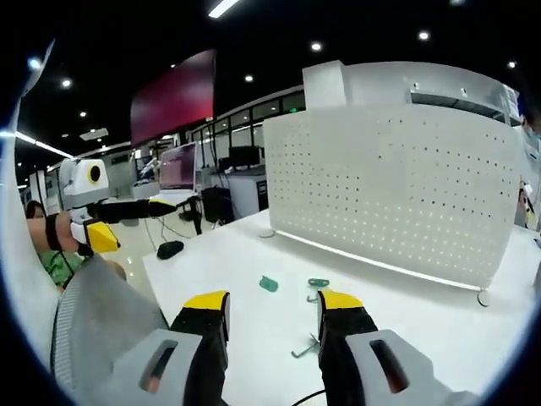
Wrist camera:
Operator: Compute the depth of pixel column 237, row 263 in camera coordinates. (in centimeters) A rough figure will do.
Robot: 44
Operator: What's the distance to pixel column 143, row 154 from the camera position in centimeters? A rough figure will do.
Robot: 429
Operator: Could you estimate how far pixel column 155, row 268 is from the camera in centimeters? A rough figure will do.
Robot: 41
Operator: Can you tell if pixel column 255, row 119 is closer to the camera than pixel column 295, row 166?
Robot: No.
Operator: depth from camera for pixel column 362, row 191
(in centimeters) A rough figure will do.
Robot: 36
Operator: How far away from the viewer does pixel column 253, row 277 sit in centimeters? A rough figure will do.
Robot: 39
